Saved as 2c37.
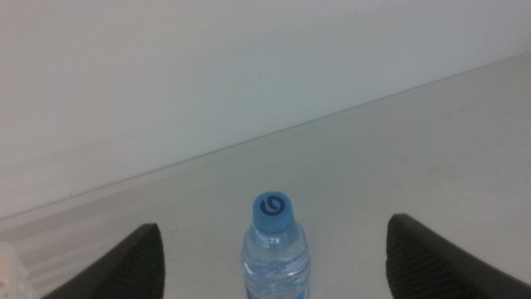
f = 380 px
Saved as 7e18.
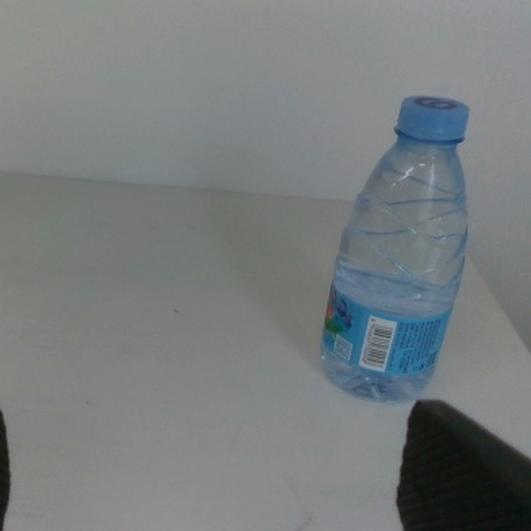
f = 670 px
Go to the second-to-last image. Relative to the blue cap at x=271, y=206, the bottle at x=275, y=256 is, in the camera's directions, 0.3 cm right, 4.0 cm down and 0.4 cm forward.
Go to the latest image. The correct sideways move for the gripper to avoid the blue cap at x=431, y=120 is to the left.
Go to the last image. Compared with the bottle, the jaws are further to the left in the image.
